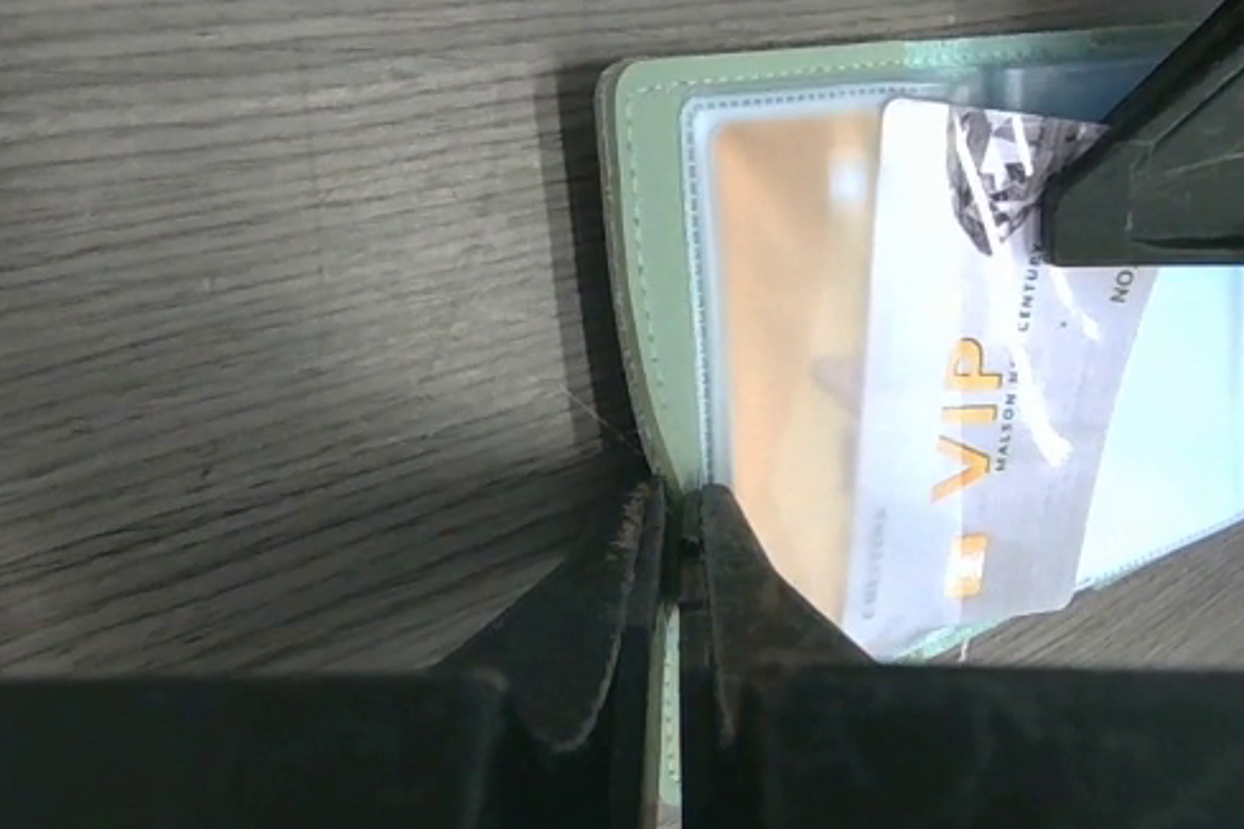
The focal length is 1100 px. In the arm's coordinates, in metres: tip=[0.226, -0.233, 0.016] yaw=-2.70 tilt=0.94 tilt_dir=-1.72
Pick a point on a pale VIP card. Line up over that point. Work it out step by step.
Pale VIP card: pixel (995, 331)
Where the gripper would land: (648, 496)
Error right in the image: about 0.058 m
Error up in the image: about 0.020 m
Image right, in the arm's axes = (cos(yaw), sin(yaw)) = (cos(-2.70), sin(-2.70)) = (-0.904, -0.427)
Image up, in the arm's axes = (-sin(yaw), cos(yaw)) = (0.427, -0.904)
Move = error right * image right + error up * image up = 0.058 * (-0.904, -0.427) + 0.020 * (0.427, -0.904) = (-0.044, -0.043) m
Target = tip + move = (0.226, -0.233) + (-0.044, -0.043) = (0.182, -0.276) m
Length of the move = sqrt((-0.044)^2 + (-0.043)^2) = 0.062 m
Lined up before the move (within 0.02 m)? 0.062 >= 0.02, so no
